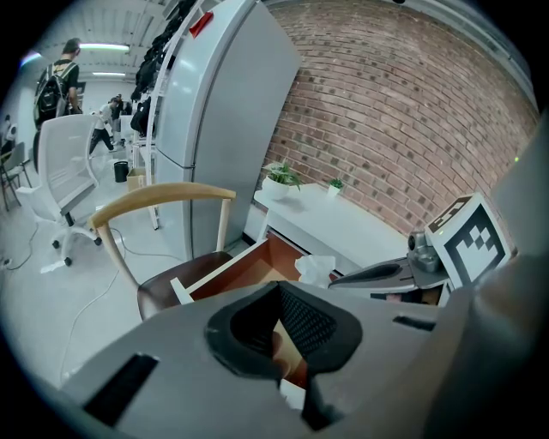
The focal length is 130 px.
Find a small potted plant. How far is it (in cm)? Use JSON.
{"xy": [280, 177], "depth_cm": 25.6}
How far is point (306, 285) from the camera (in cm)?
9.9
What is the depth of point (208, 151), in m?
0.496
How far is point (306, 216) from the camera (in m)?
0.286
